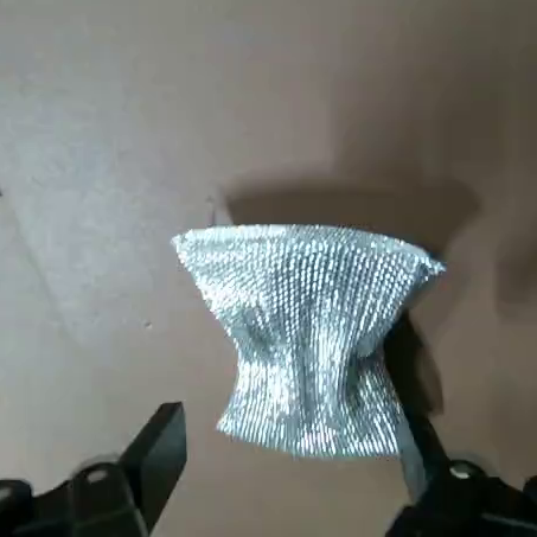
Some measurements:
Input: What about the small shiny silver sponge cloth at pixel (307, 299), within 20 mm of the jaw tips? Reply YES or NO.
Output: NO
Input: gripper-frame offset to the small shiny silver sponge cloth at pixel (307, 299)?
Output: right: 4 mm, up: 39 mm and forward: 6 mm
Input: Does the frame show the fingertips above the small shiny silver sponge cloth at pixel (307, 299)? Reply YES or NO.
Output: NO
